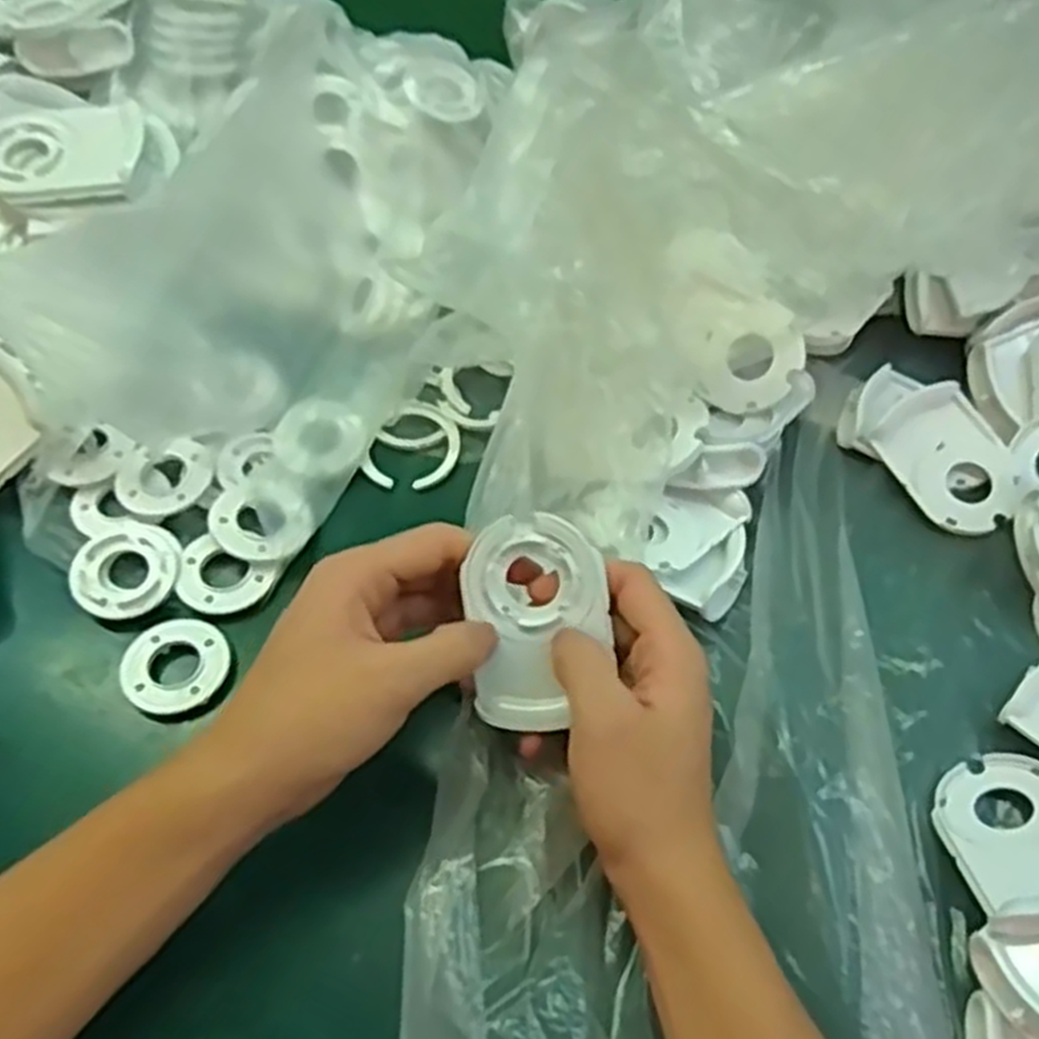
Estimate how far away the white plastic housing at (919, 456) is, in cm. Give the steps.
Opposite edges: (864, 384), (1011, 511)
Real span ≈ 10.0 cm
Apparent span = √((1011 − 864)² + (511 − 384)²) = 194 px
Focal length ≈ 950 px
Distance from the camera = focal length × real span ÷ apparent span = 950 × 10.0 ÷ 194 = 49.0 cm
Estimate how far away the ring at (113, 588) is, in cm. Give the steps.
Opposite edges: (67, 569), (178, 569)
Real span ≈ 5.0 cm
Apparent span = 178 − 67 = 111 px
Distance from the camera = focal length × real span ÷ apparent span = 950 × 5.0 ÷ 111 = 42.8 cm
